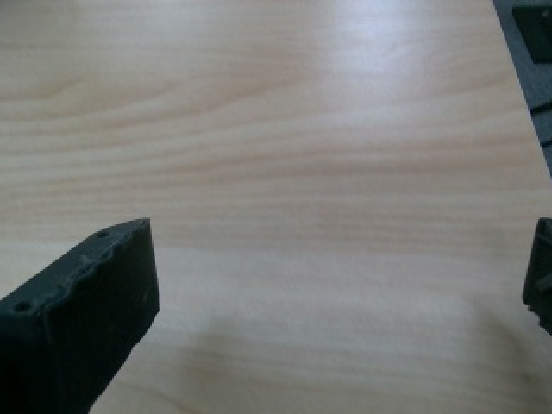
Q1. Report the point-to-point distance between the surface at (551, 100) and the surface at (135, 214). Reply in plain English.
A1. About 1383 millimeters apart.

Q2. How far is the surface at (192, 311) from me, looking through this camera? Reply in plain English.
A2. Roughly 117 millimeters from the viewpoint.

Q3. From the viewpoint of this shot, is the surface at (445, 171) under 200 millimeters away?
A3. yes

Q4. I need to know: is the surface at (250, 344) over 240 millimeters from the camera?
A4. no

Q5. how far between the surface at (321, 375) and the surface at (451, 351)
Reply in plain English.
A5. roughly 36 millimeters

